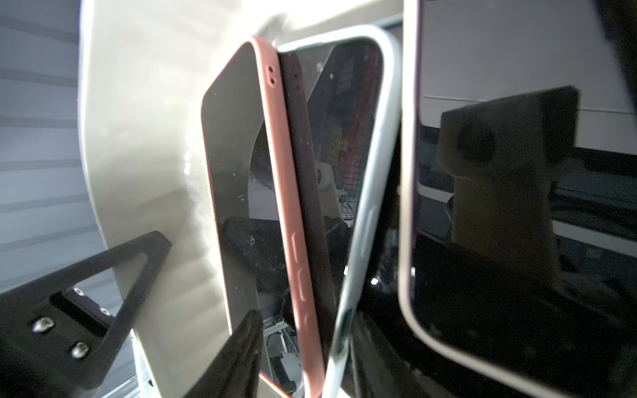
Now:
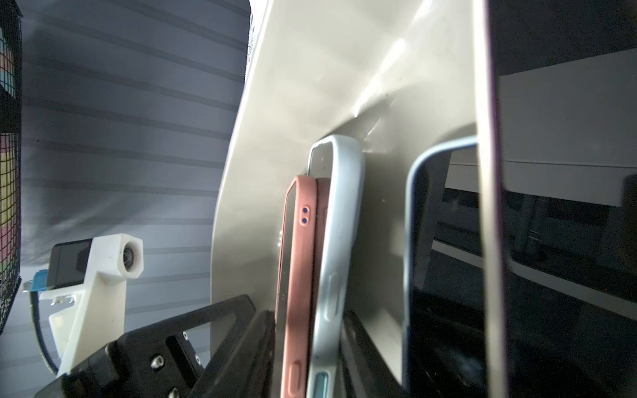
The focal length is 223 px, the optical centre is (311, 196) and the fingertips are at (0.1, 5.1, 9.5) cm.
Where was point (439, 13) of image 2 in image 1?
out of view
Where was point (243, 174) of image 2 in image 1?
[113, 75]
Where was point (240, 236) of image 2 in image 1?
[129, 167]
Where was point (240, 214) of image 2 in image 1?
[122, 137]
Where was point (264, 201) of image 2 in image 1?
[154, 119]
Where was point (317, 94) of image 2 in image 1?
out of view
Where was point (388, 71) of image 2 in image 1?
out of view
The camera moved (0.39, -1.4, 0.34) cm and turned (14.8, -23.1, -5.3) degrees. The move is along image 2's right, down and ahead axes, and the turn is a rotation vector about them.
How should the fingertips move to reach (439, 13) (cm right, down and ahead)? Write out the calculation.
Match in image 1: out of view, so can't triangulate
Estimated depth ≈ 7.7 cm
Right of the camera ≈ 4.4 cm
Down from the camera ≈ -5.9 cm
Offset = (right, down, depth) - fingertips = (4.4, -5.9, 7.7) - (0.1, 5.1, 9.5) = (4.3, -11.0, -1.8) cm
Between the fingers? no
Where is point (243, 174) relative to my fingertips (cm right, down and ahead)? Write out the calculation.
Match in image 1: (113, 75)
Lens distortion: small, but non-square pixels can throw off triangulation
Estimated depth ≈ 15.1 cm
Right of the camera = (x - centre x) · depth / focal length = (243 - 311) · 15.1 / 223 = -4.6 cm
Down from the camera = (y - centre y) · depth / focal length = (174 - 196) · 15.1 / 223 = -1.5 cm
Offset = (right, down, depth) - fingertips = (-4.6, -1.5, 15.1) - (0.1, 5.1, 9.5) = (-4.7, -6.6, 5.6) cm
Between the fingers? no
